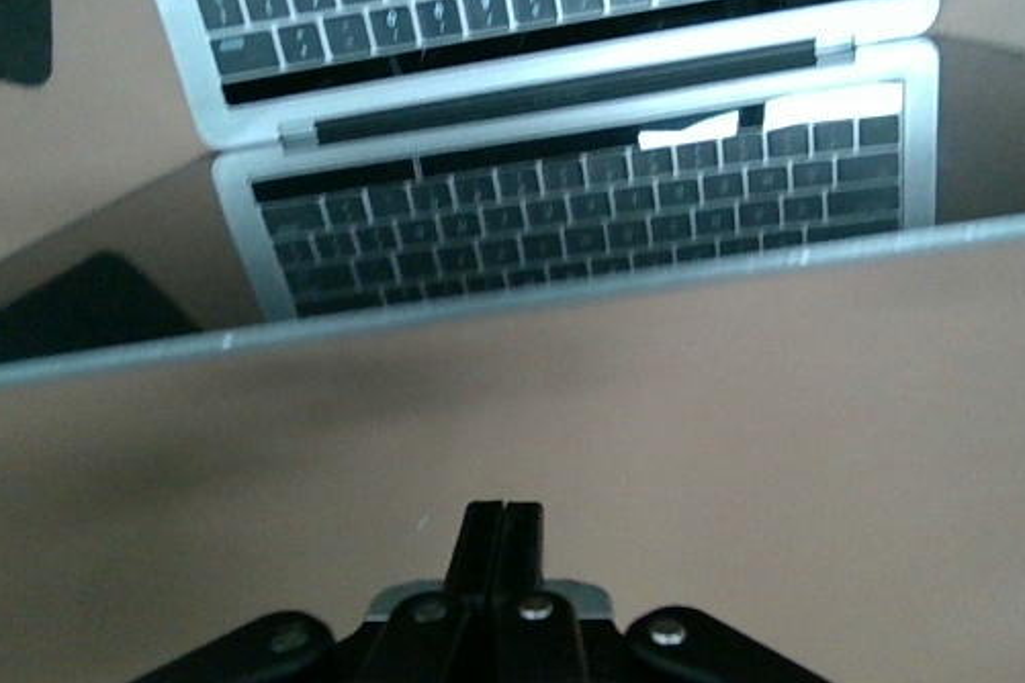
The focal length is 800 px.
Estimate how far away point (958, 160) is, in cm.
22.8
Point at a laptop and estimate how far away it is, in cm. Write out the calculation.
Location: (520, 21)
Endpoints: (166, 34), (921, 34)
Span in pixels = 921 − 166 = 755 px
Physical span ≈ 30.1 cm
Distance from the camera = focal length × physical span / span in pixels = 800 × 30.1 / 755 = 31.9 cm
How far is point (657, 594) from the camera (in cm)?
41.2
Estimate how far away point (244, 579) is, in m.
0.413
